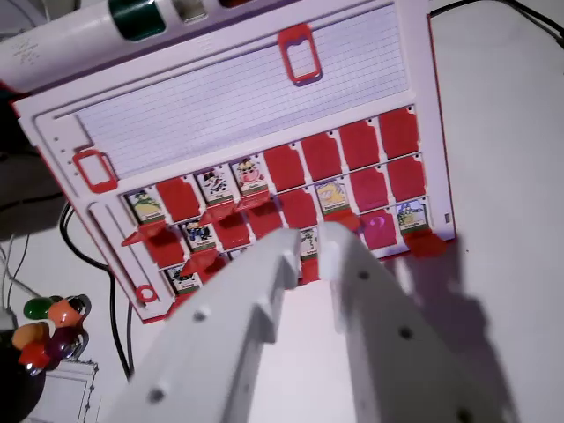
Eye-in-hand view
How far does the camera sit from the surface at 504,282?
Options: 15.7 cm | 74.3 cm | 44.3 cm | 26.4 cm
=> 26.4 cm
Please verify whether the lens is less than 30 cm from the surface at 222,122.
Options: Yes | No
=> Yes
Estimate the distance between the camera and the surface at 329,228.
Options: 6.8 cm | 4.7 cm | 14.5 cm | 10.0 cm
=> 10.0 cm
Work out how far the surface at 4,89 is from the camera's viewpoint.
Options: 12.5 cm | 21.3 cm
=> 21.3 cm
